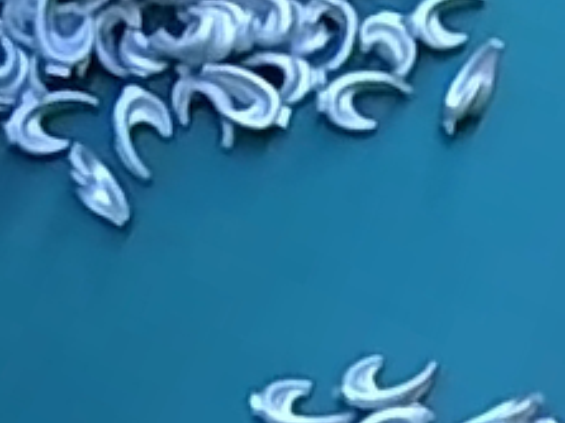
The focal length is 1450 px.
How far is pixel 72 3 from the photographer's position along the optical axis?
1.044ft

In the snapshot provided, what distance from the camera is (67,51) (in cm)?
31.6

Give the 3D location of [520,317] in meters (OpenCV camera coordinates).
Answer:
(0.049, 0.022, 0.295)

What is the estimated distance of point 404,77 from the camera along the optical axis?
0.313m

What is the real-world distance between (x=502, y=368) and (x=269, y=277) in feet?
0.170

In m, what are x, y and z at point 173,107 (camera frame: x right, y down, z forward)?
(-0.023, -0.022, 0.316)

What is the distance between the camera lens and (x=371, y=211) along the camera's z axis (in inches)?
12.04

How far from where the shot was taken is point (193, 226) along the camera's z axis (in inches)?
12.14

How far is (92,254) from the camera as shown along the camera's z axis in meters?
0.306

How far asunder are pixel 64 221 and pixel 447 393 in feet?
0.288

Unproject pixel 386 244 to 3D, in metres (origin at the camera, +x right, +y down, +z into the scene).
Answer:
(0.022, 0.007, 0.303)

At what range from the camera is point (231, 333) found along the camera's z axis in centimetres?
29.9

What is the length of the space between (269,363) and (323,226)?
0.103 feet

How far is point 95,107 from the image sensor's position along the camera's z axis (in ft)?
1.044

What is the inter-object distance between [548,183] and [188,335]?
3.22 inches

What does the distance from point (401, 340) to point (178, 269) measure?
49mm

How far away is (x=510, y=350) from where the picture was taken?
0.958 feet

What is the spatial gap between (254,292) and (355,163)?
3.5 cm
